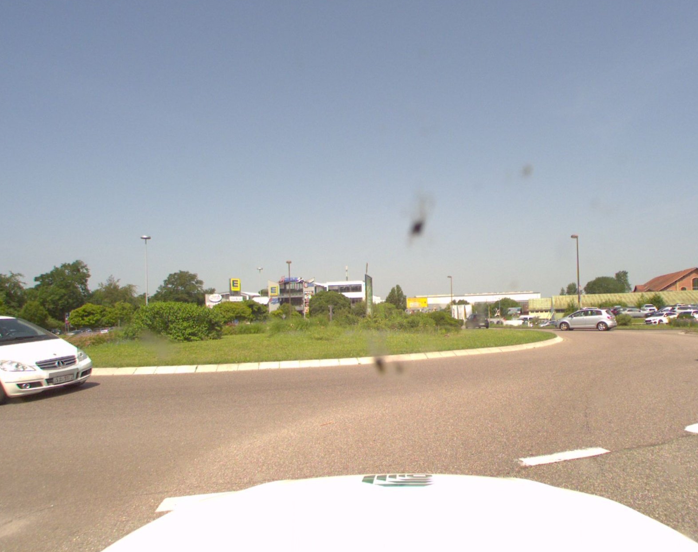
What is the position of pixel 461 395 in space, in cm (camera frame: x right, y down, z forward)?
(191, 198, 696)

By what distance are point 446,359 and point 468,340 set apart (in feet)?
14.4

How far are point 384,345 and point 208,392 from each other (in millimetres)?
7127

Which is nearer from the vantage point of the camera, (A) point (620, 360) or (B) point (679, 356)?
(A) point (620, 360)

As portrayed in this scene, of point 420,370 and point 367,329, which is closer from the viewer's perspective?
point 420,370

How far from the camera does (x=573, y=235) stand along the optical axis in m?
36.4

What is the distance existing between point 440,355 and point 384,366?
8.00ft

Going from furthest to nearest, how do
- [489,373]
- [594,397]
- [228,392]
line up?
[489,373] > [228,392] > [594,397]

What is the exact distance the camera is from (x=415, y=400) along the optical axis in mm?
6706

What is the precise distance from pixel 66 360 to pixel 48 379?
51cm

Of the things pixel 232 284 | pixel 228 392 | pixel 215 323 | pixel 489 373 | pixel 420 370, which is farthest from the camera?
pixel 232 284

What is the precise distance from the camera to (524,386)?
7.56 m

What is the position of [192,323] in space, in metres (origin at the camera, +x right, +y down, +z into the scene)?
(-6.64, 2.05, 19.09)

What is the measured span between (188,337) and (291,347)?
6.69 meters

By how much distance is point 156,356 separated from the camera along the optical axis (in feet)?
44.4

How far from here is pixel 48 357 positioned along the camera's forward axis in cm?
899

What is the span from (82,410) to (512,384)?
731 centimetres

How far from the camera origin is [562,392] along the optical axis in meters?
6.92

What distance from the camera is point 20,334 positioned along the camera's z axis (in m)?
9.60

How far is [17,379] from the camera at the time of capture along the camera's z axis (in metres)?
8.30

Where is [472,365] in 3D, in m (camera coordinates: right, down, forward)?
(3.06, 2.16, 10.21)

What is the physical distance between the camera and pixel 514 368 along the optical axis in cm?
957
